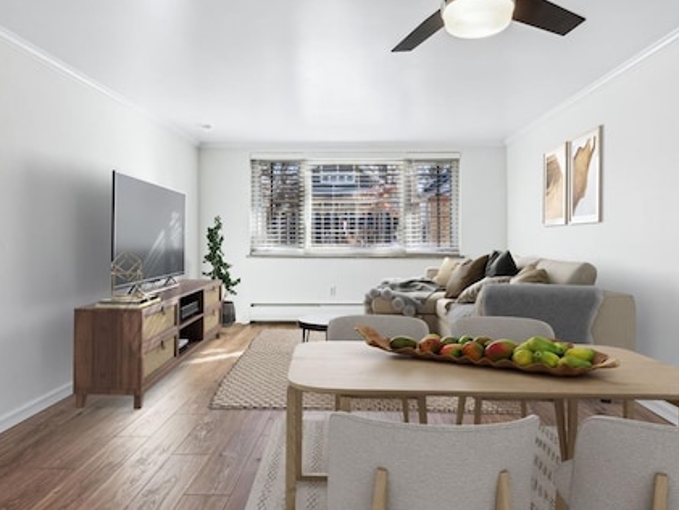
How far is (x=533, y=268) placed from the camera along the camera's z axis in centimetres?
423

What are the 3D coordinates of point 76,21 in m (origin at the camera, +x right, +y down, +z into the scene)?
(-1.47, -1.30, 2.74)

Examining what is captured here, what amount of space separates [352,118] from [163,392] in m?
3.10

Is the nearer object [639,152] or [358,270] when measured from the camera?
[639,152]

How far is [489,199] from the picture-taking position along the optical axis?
21.6 feet

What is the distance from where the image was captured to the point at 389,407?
3.39 m

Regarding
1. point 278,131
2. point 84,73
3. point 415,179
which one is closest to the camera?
point 84,73

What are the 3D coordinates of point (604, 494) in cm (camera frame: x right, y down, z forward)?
(65, 59, 129)

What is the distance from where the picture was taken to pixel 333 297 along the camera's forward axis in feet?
21.6

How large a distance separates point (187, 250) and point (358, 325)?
13.4 ft

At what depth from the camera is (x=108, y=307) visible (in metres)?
3.27

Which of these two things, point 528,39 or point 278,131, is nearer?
point 528,39

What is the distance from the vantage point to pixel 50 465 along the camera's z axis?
2.46 metres

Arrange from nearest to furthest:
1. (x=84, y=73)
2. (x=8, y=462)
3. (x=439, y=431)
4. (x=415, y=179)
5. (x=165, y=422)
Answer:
1. (x=439, y=431)
2. (x=8, y=462)
3. (x=165, y=422)
4. (x=84, y=73)
5. (x=415, y=179)

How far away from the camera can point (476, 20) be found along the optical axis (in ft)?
6.45

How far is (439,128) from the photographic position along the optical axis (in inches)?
220

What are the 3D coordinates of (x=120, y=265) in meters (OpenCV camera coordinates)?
(-1.62, 0.08, 3.66)

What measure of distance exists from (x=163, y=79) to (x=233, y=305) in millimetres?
3227

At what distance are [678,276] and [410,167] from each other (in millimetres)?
3863

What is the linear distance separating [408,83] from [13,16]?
2.66 metres

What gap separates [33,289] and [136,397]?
3.17 feet

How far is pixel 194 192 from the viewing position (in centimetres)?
625

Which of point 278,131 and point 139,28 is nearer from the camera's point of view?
point 139,28
